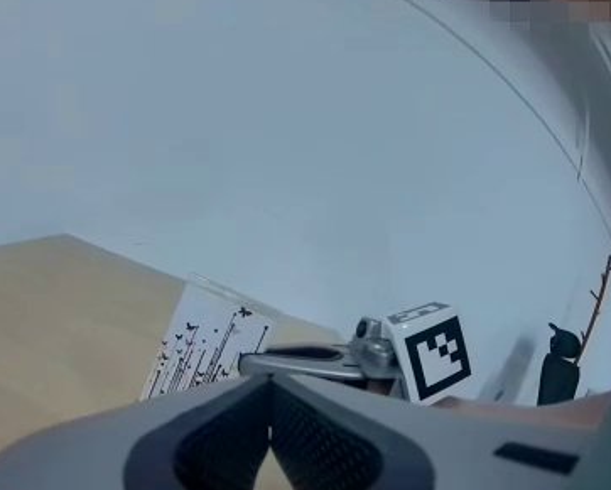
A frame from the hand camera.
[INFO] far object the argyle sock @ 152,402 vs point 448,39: not in view
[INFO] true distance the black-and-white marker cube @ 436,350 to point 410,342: 2.4 centimetres
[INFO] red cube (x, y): no red cube in this image
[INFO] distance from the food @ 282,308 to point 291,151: no food in view
